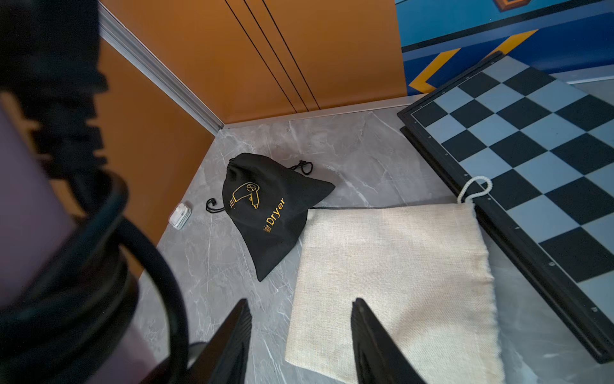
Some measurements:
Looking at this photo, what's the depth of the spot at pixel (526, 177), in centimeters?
About 23.2 cm.
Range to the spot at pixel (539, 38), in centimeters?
About 29.6 cm.
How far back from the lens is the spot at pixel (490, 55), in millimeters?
About 320 mm.
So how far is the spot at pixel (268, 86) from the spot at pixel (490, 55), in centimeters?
About 43.2 cm.
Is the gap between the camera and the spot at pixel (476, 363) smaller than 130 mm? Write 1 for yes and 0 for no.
0
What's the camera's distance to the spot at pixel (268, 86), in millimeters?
About 544 mm.
